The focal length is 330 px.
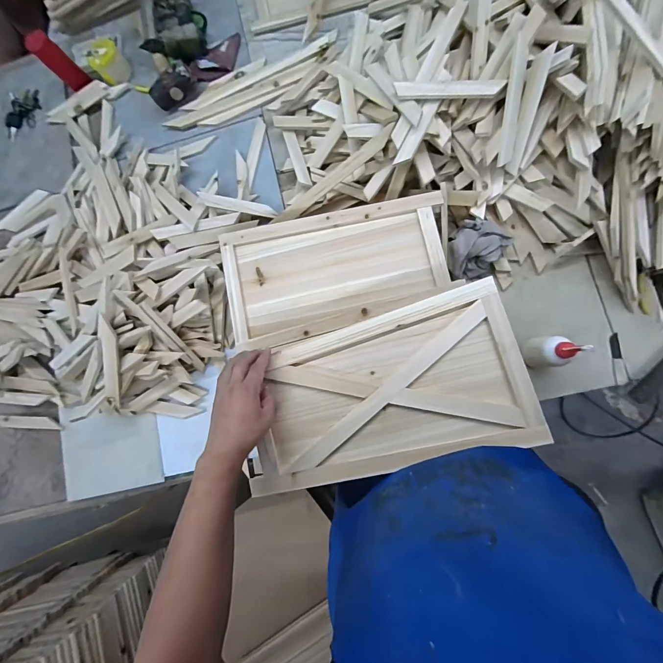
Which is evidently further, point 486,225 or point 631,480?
point 631,480

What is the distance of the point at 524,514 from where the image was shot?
12.69 inches

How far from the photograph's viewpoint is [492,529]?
0.300 m

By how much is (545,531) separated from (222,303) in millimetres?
674

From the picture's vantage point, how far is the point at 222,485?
0.419 meters

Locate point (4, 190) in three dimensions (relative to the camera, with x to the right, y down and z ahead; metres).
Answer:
(-0.924, -0.399, 0.928)

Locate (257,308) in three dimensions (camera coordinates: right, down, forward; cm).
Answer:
(-15.0, -4.7, 66.4)

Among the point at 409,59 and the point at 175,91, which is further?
the point at 175,91

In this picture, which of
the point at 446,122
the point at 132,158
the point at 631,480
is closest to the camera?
the point at 446,122

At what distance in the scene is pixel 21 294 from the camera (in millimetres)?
826

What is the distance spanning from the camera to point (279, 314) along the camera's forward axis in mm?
663

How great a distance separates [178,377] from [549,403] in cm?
128.5

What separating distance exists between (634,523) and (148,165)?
1.888 meters

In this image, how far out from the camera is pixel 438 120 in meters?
0.615

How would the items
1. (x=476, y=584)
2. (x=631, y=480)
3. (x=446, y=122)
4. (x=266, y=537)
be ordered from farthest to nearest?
(x=631, y=480), (x=266, y=537), (x=446, y=122), (x=476, y=584)

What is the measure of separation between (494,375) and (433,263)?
0.235m

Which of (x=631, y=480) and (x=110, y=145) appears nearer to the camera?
(x=110, y=145)

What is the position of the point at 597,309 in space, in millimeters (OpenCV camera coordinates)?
(535, -44, 661)

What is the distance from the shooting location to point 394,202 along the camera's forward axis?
63.5 cm

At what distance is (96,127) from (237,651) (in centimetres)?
144.0

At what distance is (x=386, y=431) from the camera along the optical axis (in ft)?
1.692

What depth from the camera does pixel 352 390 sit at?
52.0cm

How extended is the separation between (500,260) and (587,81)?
31.3 centimetres
